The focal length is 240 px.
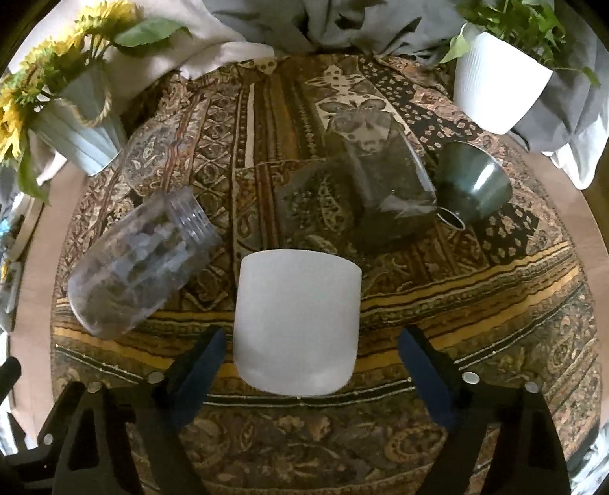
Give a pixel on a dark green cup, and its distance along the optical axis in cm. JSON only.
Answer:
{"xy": [475, 183], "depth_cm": 14.6}

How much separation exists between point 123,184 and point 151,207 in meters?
0.187

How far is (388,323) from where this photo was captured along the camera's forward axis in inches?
6.04

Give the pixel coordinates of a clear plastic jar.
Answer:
(142, 266)

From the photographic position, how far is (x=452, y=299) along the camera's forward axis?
156 millimetres

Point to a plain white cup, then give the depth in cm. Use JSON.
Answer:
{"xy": [298, 325], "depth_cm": 10.0}

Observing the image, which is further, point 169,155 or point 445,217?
point 169,155

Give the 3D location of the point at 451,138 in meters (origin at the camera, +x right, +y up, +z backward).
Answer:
(0.182, 0.139, -0.241)

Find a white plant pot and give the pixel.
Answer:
(497, 85)

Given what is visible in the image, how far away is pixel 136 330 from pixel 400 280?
0.718 feet

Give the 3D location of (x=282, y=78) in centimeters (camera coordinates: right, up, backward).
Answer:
(-3.8, 27.3, -32.1)

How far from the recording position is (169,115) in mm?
312

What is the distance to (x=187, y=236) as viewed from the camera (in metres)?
0.142

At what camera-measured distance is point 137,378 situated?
0.466ft

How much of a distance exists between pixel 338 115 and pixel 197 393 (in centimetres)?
19.1

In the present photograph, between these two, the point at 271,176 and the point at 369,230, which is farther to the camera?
the point at 271,176

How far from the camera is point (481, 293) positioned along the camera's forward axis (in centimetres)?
15.6

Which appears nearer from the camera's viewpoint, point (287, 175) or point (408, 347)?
point (408, 347)

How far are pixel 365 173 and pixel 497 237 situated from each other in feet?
0.510

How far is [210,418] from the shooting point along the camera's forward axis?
12.9cm

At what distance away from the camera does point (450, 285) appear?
161mm

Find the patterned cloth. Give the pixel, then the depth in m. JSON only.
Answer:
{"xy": [485, 298], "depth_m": 0.154}

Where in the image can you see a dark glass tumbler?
[378,175]
